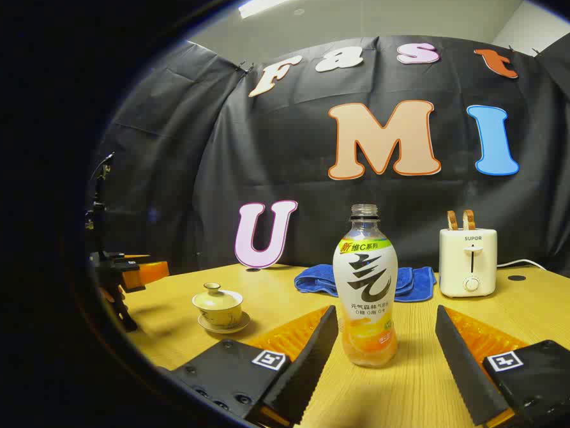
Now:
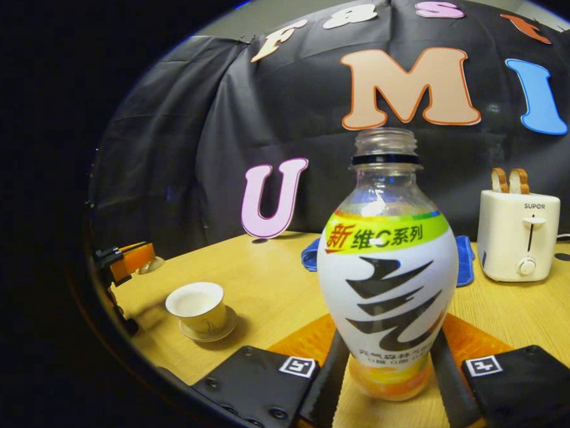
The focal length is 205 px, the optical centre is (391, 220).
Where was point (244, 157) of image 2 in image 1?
[239, 193]
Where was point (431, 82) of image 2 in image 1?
[401, 136]
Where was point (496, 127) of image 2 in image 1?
[454, 174]
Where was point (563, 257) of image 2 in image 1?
[515, 278]
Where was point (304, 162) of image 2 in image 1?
[294, 204]
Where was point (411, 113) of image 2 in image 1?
[384, 166]
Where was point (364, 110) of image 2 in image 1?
[346, 162]
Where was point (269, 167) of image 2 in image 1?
[261, 206]
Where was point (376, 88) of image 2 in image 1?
[356, 142]
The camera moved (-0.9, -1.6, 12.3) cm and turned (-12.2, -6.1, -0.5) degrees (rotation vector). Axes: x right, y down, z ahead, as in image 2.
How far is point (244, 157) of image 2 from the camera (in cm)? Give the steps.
Match in image 1: (239, 193)
Lens distortion: too large to triangulate
Estimated depth ~ 69.7 cm
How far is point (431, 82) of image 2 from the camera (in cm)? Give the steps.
Match in image 1: (401, 136)
Lens distortion: too large to triangulate
Estimated depth ~ 46.3 cm
